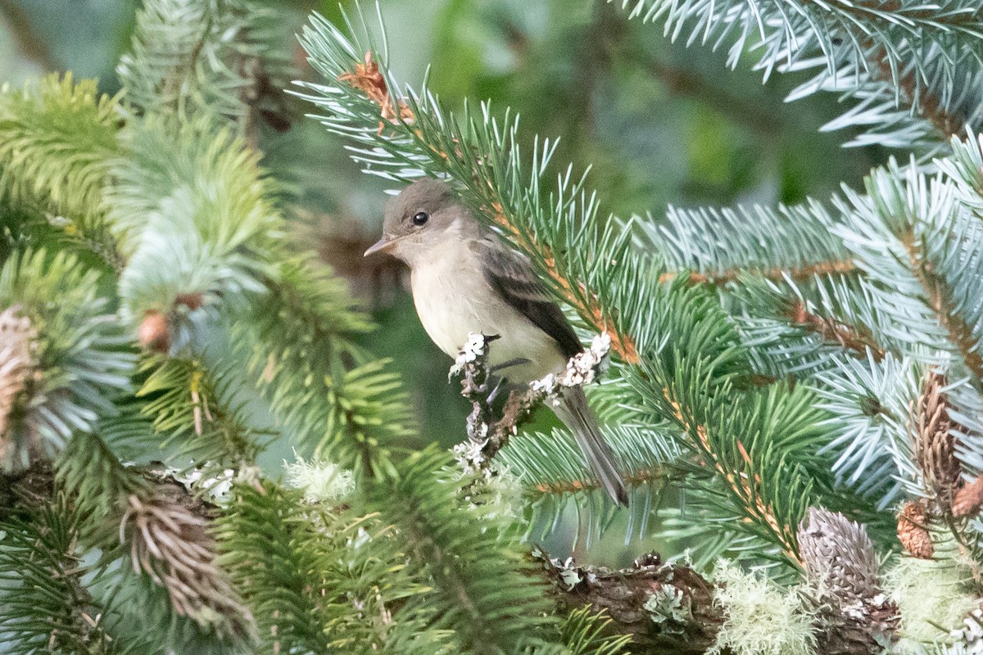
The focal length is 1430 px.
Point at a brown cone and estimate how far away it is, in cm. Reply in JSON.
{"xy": [935, 440], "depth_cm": 55.7}
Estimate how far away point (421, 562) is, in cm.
50.7
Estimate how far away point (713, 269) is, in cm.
82.3
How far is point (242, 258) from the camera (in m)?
0.46
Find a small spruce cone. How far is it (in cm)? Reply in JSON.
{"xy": [183, 557], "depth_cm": 49.9}
